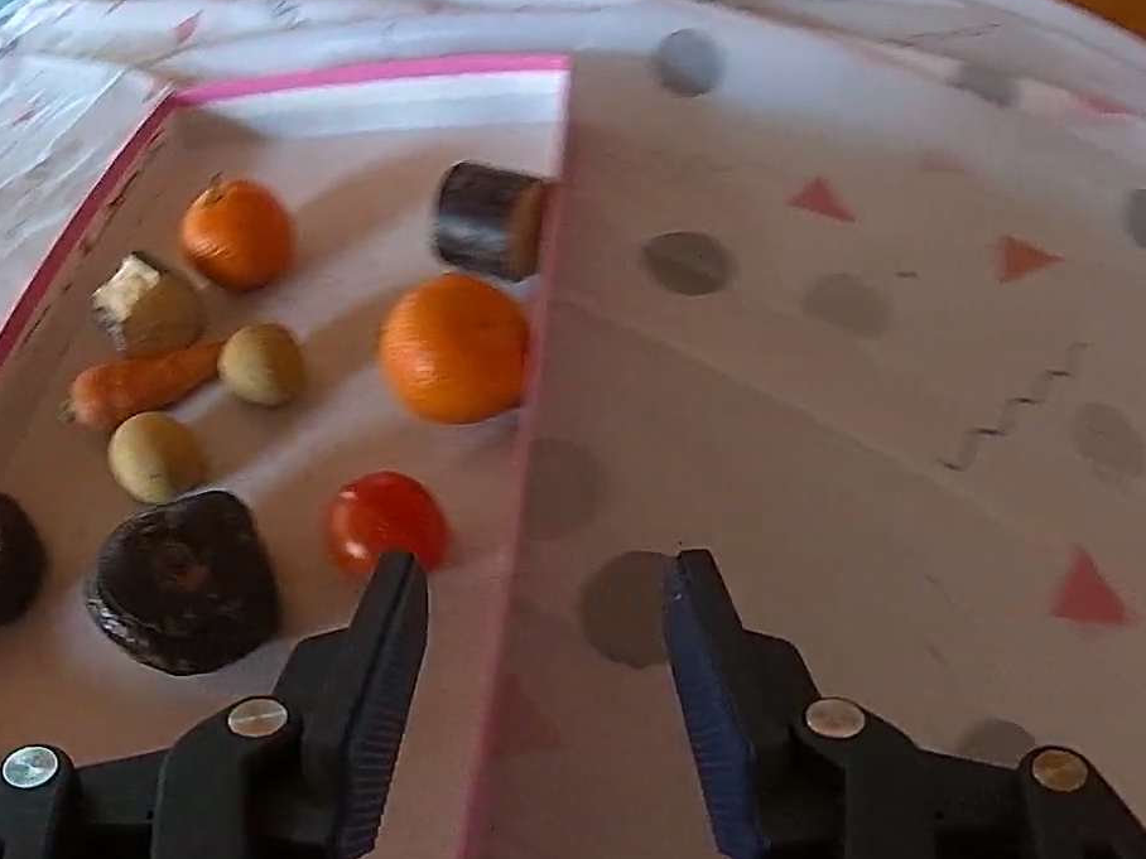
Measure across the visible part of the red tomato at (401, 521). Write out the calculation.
True span ≈ 3.0 cm
Edge pixels: (327, 527), (446, 518)
Span in the image = sqrt((446 - 327)^2 + (527 - 518)^2) = 119 px
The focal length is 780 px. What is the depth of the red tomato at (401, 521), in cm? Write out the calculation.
Distance = focal length * true span / span in the image = 780 * 3.0 / 119 = 19.7 cm
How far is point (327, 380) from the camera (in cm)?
23.5
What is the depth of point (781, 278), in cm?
25.3
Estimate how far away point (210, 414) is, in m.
0.23
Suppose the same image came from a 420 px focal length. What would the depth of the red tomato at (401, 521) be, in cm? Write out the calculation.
Distance = focal length * true span / span in the image = 420 * 3.0 / 119 = 10.6 cm
